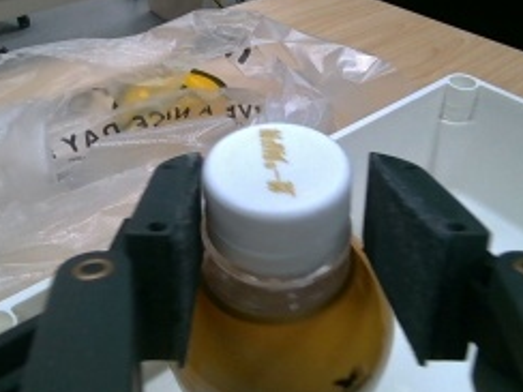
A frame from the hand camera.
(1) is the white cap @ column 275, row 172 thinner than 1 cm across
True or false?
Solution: false
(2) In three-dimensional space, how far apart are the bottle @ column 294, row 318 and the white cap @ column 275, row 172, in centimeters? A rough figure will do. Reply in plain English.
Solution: From the bottle @ column 294, row 318 to the white cap @ column 275, row 172 it is 3 cm.
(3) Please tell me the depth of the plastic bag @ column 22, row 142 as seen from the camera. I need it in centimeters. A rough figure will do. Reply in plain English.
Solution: In this image, the depth of the plastic bag @ column 22, row 142 is roughly 28 cm.
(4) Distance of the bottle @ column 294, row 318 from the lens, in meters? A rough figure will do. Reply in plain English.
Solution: The distance from the camera to the bottle @ column 294, row 318 is 0.08 m.
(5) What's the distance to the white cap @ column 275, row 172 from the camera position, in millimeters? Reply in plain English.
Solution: The white cap @ column 275, row 172 appears at a camera distance of 76 mm.
